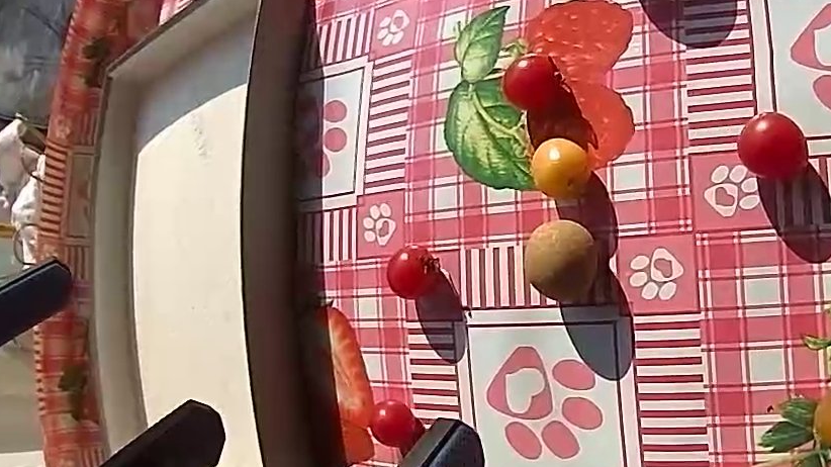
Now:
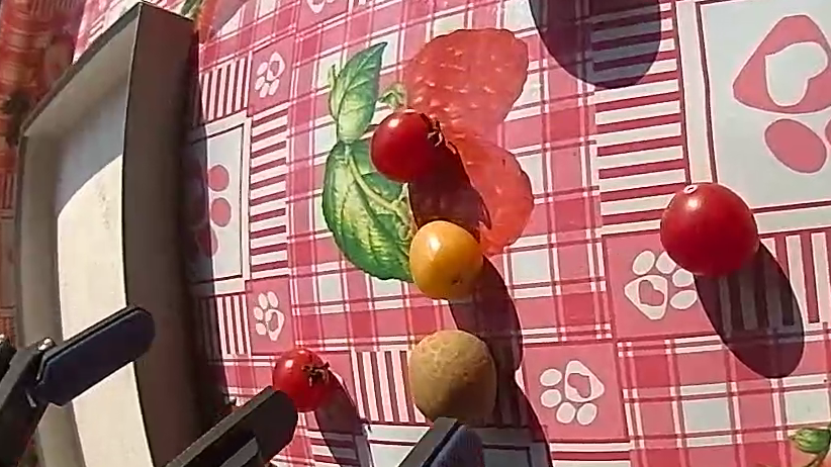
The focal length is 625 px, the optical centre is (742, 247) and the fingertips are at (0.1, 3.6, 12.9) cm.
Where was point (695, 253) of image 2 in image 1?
[763, 163]
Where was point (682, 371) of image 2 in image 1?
[746, 256]
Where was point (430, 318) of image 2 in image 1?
[538, 219]
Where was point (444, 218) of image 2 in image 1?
[562, 137]
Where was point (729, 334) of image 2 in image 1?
[782, 228]
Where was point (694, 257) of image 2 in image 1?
[762, 166]
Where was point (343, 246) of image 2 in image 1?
[461, 163]
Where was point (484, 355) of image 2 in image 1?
[590, 240]
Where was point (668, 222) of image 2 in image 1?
[743, 140]
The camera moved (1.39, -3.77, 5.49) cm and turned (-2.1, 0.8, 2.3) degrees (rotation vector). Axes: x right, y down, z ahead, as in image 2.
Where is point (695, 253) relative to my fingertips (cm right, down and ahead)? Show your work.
Same point in image 1: (763, 163)
Lens distortion: small
Corrected for the turn = (763, 163) rotated by (2.1, -0.8, -2.3) degrees = (750, 139)
Shift in y = 139 - 253 = -114 px
Pixels from centre = 139 - 247 = -108 px
Depth = (focal length * move down - pixels from centre * move ahead) / shift = (625 * (-3.77) - (-108) * 5.49) / (-114) = (-2356.25 - (-592.92)) / (-114) = -1763.33 / (-114) = 15.5 cm
Right of the camera = (x - centre x) * depth / focal length = (695 - 742) * 15.5 / 625 = -1.2 cm
Down from the camera = (y - centre y) * depth / focal length = (253 - 247) * 15.5 / 625 = 0.1 cm
From the fingertips = (right, down, depth) - fingertips = (-1.2, 0.1, 15.5) - (0.1, 3.6, 12.9) = (-1.3, -3.5, 2.6) cm
Between the fingers? no
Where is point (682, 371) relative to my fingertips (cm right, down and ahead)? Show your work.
Same point in image 1: (746, 256)
Lens distortion: small
Corrected for the turn = (746, 256) rotated by (2.1, -0.8, -2.3) degrees = (737, 233)
Shift in y = 233 - 371 = -138 px
Pixels from centre = 233 - 247 = -14 px
Depth = (focal length * move down - pixels from centre * move ahead) / shift = (625 * (-3.77) - (-14) * 5.49) / (-138) = (-2356.25 - (-76.86)) / (-138) = -2279.39 / (-138) = 16.5 cm
Right of the camera = (x - centre x) * depth / focal length = (682 - 742) * 16.5 / 625 = -1.6 cm
Down from the camera = (y - centre y) * depth / focal length = (371 - 247) * 16.5 / 625 = 3.3 cm
From the fingertips = (right, down, depth) - fingertips = (-1.6, 3.3, 16.5) - (0.1, 3.6, 12.9) = (-1.7, -0.3, 3.6) cm
Between the fingers? no
